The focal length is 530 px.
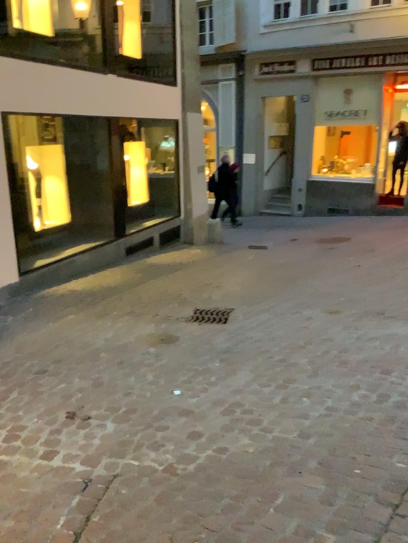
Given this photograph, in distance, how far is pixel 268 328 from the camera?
4593mm

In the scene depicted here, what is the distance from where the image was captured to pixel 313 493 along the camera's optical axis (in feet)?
7.28

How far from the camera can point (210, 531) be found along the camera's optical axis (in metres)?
2.03

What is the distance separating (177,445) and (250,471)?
0.44 meters

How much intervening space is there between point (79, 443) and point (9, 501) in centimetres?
52

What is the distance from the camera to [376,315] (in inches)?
186

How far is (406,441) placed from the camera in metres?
2.57

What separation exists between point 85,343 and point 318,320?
2.01 meters

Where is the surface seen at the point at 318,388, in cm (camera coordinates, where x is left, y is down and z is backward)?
(-71, 73, -329)

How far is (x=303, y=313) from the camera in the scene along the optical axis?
4.95 m

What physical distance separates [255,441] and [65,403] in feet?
3.99

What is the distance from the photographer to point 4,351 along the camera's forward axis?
4.07 meters

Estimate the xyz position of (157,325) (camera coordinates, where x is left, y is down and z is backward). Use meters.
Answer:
(0.41, 0.48, -4.73)

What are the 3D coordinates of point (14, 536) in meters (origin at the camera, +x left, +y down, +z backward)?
(0.73, 1.03, -2.06)

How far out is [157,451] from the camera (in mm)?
2662

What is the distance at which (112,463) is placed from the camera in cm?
256
